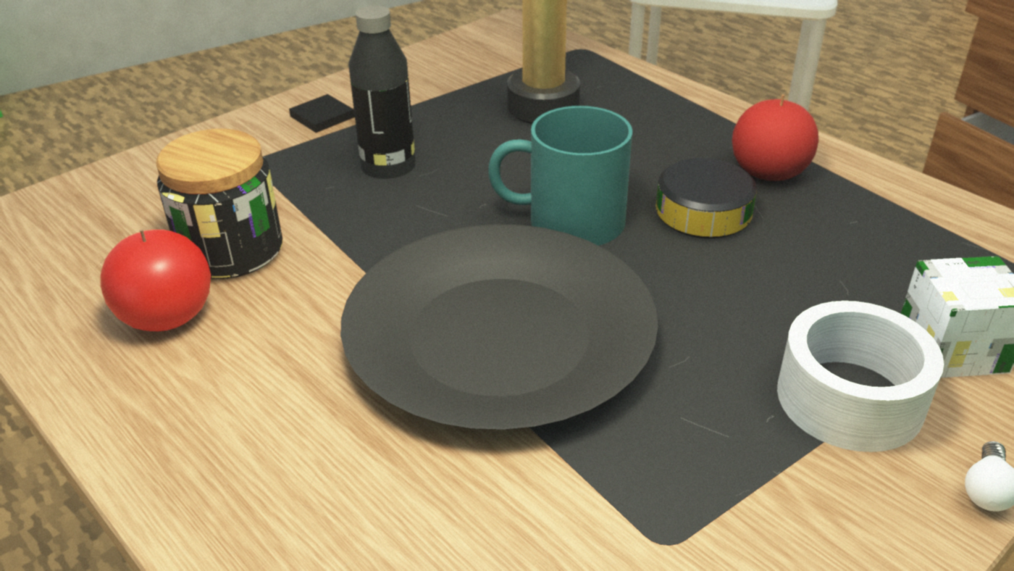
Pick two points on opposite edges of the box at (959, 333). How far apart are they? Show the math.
Physical span ~ 8.3 cm
Edge pixels: (955, 259), (962, 375)
Apparent span = sqrt((962 - 955)**2 + (375 - 259)**2) = 116 px
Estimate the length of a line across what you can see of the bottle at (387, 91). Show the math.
Physical span ~ 5.1 cm
Edge pixels: (352, 95), (408, 89)
Apparent span = sqrt((408 - 352)**2 + (95 - 89)**2) = 56 px
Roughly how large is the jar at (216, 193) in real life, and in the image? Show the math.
Physical span ~ 12.3 cm
Edge pixels: (201, 130), (238, 276)
Apparent span = sqrt((238 - 201)**2 + (276 - 130)**2) = 151 px
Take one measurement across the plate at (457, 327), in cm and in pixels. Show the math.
Physical span ~ 23.2 cm
Edge pixels: (340, 327), (657, 327)
Apparent span = 657 - 340 = 317 px
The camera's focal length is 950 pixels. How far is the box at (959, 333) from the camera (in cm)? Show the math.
Depth = focal length * physical span / apparent span = 950 * 8.3 / 116 = 68.0 cm
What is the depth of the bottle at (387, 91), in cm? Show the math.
Depth = focal length * physical span / apparent span = 950 * 5.1 / 56 = 86.5 cm
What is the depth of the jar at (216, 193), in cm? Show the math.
Depth = focal length * physical span / apparent span = 950 * 12.3 / 151 = 77.4 cm
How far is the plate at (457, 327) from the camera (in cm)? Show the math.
Depth = focal length * physical span / apparent span = 950 * 23.2 / 317 = 69.5 cm
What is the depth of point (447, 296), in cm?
75.7
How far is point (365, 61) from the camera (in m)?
0.84
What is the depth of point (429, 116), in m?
1.00
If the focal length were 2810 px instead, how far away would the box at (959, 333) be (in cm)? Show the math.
Depth = focal length * physical span / apparent span = 2810 * 8.3 / 116 = 201.1 cm
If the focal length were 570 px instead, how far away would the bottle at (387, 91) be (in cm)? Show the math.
Depth = focal length * physical span / apparent span = 570 * 5.1 / 56 = 51.9 cm
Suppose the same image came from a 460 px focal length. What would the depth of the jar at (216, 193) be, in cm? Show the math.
Depth = focal length * physical span / apparent span = 460 * 12.3 / 151 = 37.5 cm
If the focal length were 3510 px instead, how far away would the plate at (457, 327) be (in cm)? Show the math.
Depth = focal length * physical span / apparent span = 3510 * 23.2 / 317 = 256.9 cm
